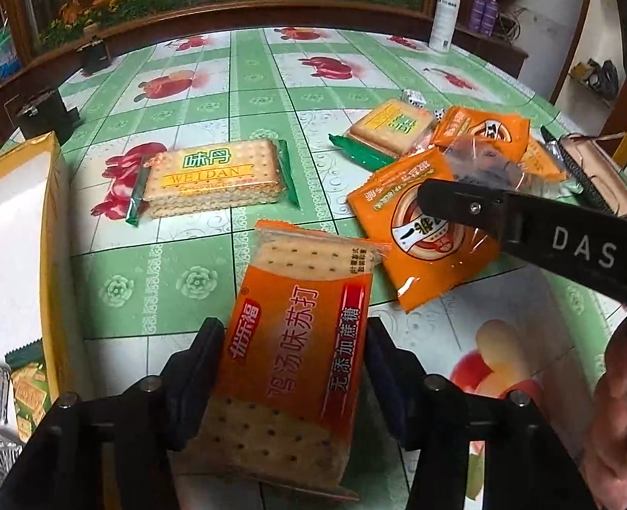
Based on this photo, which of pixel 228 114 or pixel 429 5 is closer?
pixel 228 114

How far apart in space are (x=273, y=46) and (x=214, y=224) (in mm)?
377

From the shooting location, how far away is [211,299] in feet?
0.480

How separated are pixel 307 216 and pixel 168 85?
273 mm

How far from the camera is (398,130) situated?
215mm

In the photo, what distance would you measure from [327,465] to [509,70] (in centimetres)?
181.3

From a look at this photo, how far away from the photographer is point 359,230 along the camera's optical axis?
180 millimetres

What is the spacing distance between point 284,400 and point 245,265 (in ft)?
0.266

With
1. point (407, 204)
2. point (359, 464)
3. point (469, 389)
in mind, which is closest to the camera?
point (359, 464)

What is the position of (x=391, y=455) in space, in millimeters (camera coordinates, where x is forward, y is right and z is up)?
(108, 36, -88)

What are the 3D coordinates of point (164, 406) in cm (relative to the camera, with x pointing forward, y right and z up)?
(6.8, -4.0, -4.2)

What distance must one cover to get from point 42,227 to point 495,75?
0.644 metres

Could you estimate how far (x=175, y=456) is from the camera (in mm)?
99

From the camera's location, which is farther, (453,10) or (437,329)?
(453,10)

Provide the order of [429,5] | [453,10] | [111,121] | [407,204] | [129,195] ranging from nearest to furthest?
[407,204] → [129,195] → [111,121] → [453,10] → [429,5]

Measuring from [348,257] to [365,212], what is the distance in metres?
0.046

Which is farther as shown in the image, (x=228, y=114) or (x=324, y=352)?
(x=228, y=114)

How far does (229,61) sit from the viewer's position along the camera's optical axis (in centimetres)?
34.0

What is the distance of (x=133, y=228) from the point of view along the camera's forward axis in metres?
0.167

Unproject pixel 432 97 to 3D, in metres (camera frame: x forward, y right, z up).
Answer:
(0.318, 0.151, 0.193)

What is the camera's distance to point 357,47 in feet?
1.354

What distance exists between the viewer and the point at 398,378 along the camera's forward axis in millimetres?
83

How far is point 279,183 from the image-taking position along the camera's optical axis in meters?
0.175
